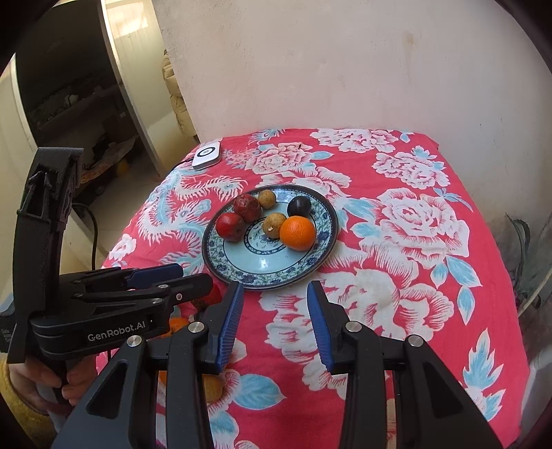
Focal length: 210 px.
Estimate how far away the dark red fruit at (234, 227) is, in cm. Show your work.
Physical size ≈ 3.3 cm
Edge pixels: (216, 221), (244, 231)
Size in the image = √((244 - 216)² + (231 - 221)²) = 30 px
Distance from the camera = focal length · physical size / size in the image = 210 · 3.3 / 30 = 23.1 cm
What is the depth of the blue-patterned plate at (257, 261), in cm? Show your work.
Physical size ≈ 14.6 cm
Edge pixels: (206, 264), (334, 210)
Size in the image = √((334 - 206)² + (264 - 210)²) = 139 px
Distance from the camera = focal length · physical size / size in the image = 210 · 14.6 / 139 = 22.1 cm
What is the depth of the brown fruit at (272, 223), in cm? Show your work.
Physical size ≈ 2.6 cm
Edge pixels: (268, 236), (277, 212)
Size in the image = √((277 - 268)² + (236 - 212)²) = 26 px
Distance from the camera = focal length · physical size / size in the image = 210 · 2.6 / 26 = 21.0 cm
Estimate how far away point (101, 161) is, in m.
2.030
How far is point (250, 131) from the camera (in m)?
0.459
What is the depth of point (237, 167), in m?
0.364
